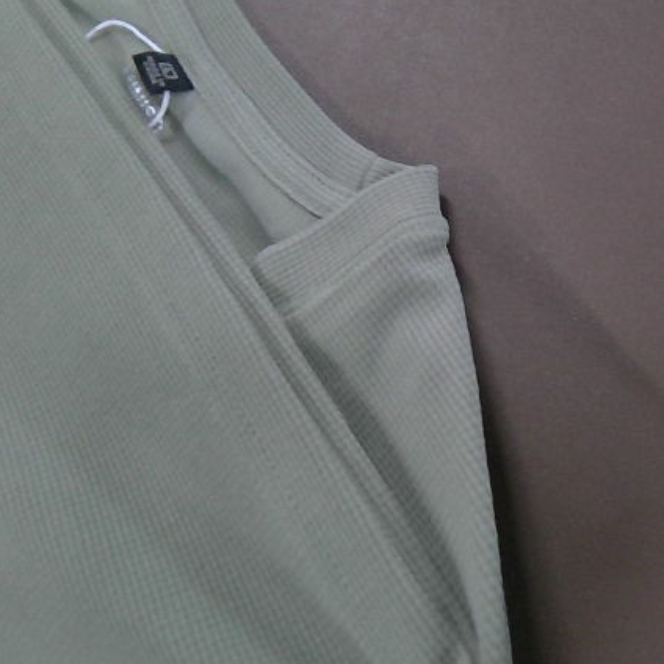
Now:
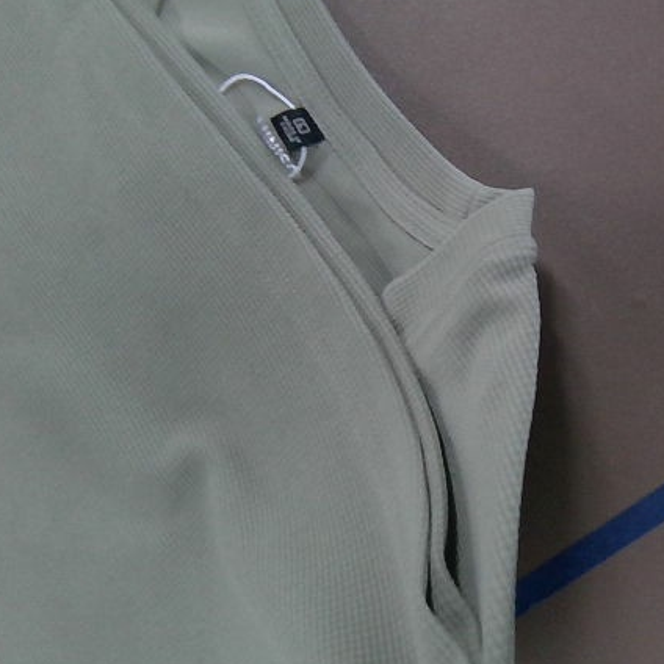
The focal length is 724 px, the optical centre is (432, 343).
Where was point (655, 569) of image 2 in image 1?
out of view
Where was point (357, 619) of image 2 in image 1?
out of view
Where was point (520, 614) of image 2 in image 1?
out of view
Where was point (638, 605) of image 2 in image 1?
out of view
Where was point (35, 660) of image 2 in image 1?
out of view
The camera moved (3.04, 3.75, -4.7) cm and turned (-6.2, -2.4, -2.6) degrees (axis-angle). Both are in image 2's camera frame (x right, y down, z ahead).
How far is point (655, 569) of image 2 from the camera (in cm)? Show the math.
In image 1: out of view, so can't triangulate
Depth ≈ 23.5 cm
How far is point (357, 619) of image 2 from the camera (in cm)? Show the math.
In image 1: out of view, so can't triangulate
Depth ≈ 19.1 cm
